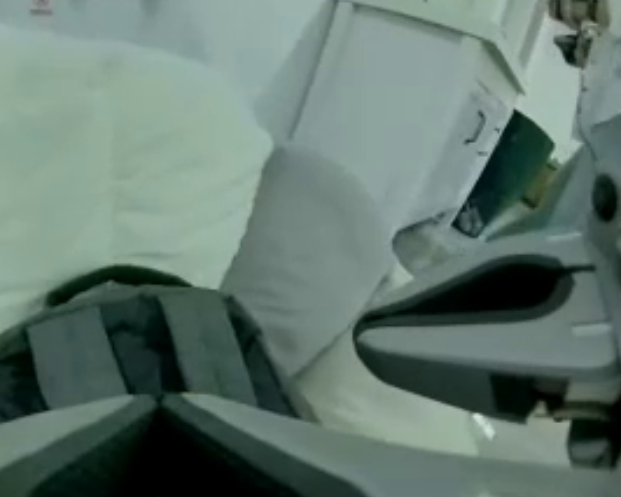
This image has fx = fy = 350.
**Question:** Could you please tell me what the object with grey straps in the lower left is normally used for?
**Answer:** It looks like a backpack or bag, which is normally used for carrying belongings.

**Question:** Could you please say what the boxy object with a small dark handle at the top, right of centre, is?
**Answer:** A white cabinet

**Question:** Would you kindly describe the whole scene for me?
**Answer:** This is a tilted indoor view with a greenish tint, showing pale furniture and soft, fabric-like surfaces. A dark item with grey bands sits in the lower left, and grey and black gripper parts reach in from the right and bottom edges.

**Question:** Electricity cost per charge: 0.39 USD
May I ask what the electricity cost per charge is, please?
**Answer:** 0.39 USD

**Question:** Range to the surface at (220, 29)? (Unit: mm) Just the number.
**Answer:** 814

